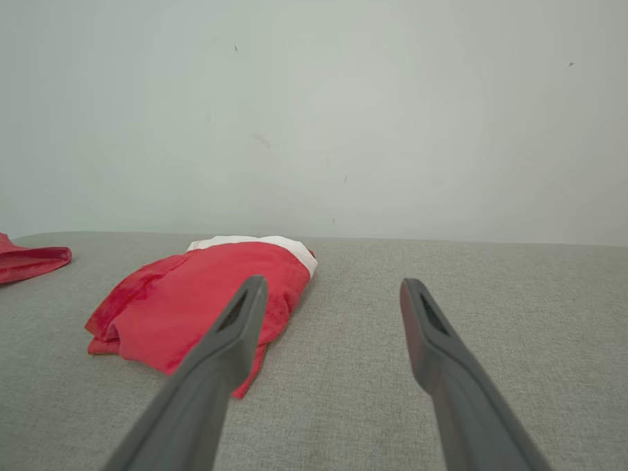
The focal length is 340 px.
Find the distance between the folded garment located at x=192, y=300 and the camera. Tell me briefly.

The z-distance from the camera to the folded garment located at x=192, y=300 is 278mm.

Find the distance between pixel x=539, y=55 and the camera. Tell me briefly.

The z-distance from the camera to pixel x=539, y=55 is 522mm.

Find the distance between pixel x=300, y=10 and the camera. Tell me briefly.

The z-distance from the camera to pixel x=300, y=10 is 575mm.

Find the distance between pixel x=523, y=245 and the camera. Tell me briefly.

The z-distance from the camera to pixel x=523, y=245 is 415mm.

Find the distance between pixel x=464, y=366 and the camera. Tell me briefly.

The z-distance from the camera to pixel x=464, y=366 is 71mm.

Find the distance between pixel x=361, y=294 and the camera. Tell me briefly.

The z-distance from the camera to pixel x=361, y=294 is 330mm.

